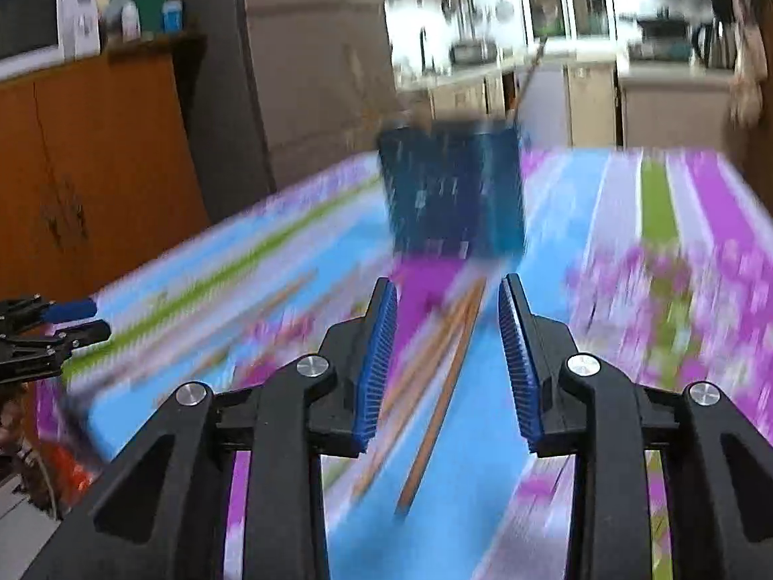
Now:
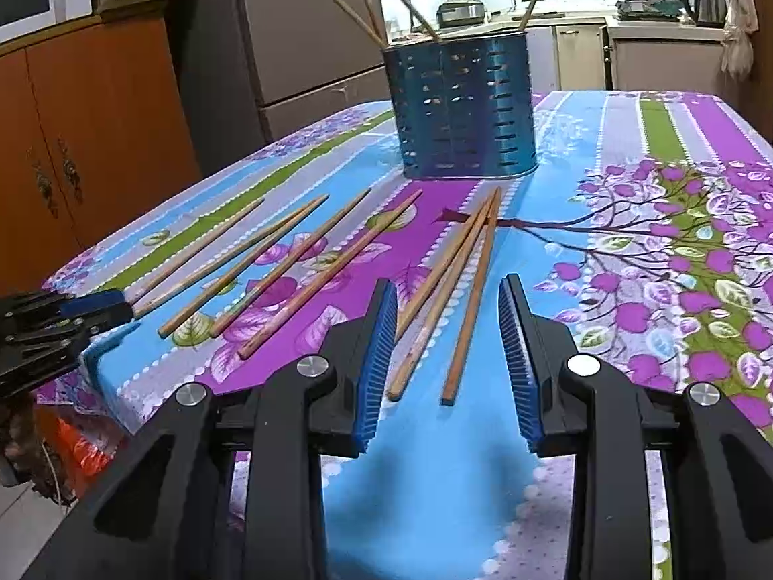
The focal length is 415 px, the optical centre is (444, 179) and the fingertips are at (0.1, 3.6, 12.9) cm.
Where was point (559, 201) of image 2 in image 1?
[543, 291]
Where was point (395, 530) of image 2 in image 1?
out of view
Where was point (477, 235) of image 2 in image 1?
[454, 333]
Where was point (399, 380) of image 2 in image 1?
[363, 484]
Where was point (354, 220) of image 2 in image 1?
[341, 303]
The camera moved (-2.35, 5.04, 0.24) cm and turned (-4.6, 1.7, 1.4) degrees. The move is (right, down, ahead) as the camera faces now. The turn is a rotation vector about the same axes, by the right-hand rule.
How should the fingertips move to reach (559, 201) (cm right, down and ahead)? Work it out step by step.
In image 1: (543, 291)
Lens distortion: too large to triangulate
Depth by eye ≈ 34.1 cm
Right of the camera ≈ 9.7 cm
Down from the camera ≈ 1.8 cm
From the fingertips = (right, down, depth) - fingertips = (9.7, 1.8, 34.1) - (0.1, 3.6, 12.9) = (9.6, -1.8, 21.2) cm
Is that point where the fingertips would close? no
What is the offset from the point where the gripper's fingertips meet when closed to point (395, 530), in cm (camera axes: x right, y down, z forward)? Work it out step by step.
In image 1: out of view, so can't triangulate
Depth by eye ≈ 11.1 cm
Right of the camera ≈ -1.8 cm
Down from the camera ≈ 12.9 cm
From the fingertips = (right, down, depth) - fingertips = (-1.8, 12.9, 11.1) - (0.1, 3.6, 12.9) = (-1.9, 9.3, -1.8) cm
Is that point where the fingertips would close? no
